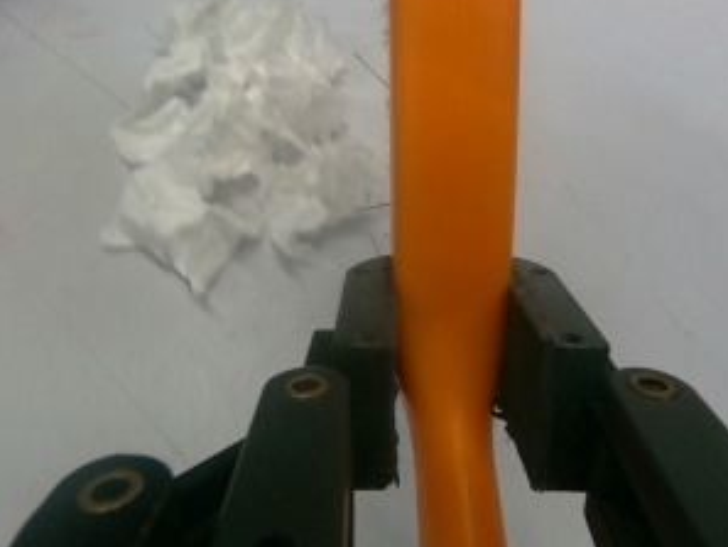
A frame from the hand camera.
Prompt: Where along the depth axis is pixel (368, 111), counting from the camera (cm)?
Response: About 25.9 cm.

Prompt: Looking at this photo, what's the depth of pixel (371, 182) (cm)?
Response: About 23.7 cm.

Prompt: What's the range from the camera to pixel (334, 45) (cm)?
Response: About 28.7 cm.

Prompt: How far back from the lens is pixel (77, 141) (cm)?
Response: About 28.5 cm.

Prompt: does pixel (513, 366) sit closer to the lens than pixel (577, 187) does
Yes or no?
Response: Yes.

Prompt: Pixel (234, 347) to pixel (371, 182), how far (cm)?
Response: About 9.1 cm.

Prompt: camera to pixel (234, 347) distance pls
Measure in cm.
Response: About 21.0 cm.

